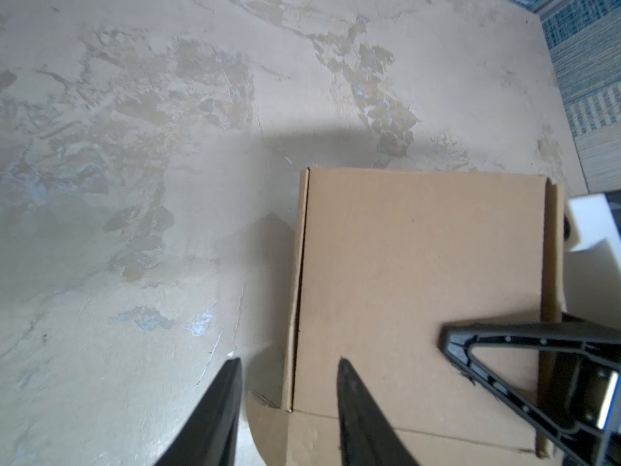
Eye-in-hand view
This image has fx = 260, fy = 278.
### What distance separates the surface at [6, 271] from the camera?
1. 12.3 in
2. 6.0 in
2

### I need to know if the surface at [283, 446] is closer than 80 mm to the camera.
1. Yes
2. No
2

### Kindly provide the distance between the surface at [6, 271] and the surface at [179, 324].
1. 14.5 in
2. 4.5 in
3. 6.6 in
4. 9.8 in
2

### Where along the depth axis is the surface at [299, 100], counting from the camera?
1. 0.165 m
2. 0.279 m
2

